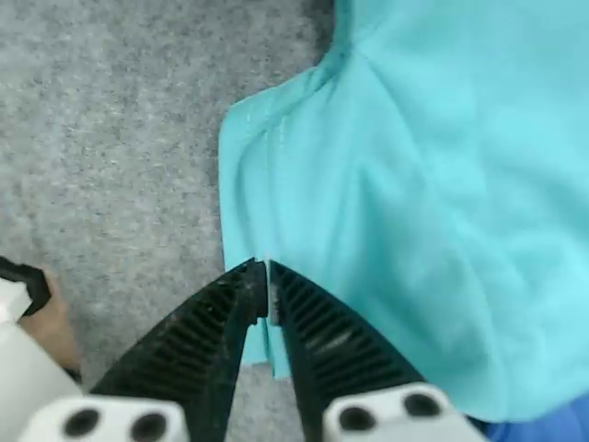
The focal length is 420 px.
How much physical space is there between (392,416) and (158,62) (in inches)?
4.88

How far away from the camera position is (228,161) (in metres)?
0.146

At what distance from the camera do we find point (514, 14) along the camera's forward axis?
5.31 inches

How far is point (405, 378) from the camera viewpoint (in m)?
0.085

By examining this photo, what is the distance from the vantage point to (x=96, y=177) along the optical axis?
0.152m

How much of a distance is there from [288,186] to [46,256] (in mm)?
99

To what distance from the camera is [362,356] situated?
0.301 feet

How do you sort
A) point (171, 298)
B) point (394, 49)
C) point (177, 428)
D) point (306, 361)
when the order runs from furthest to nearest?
point (171, 298)
point (394, 49)
point (306, 361)
point (177, 428)

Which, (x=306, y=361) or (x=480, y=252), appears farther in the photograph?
(x=480, y=252)

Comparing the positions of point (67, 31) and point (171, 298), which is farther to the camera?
point (171, 298)

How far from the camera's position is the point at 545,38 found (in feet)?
0.451

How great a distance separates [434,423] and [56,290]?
0.154 m

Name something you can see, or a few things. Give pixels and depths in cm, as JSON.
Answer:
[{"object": "teal shirt", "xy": [414, 183], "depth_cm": 14.5}]

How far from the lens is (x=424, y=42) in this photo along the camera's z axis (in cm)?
13.1

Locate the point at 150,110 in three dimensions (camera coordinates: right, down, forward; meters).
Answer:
(-0.048, -0.036, 0.145)

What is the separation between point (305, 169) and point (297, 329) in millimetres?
60

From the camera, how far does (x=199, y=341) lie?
0.097 meters

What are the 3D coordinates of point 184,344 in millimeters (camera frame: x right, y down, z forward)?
(-24, 29, 96)
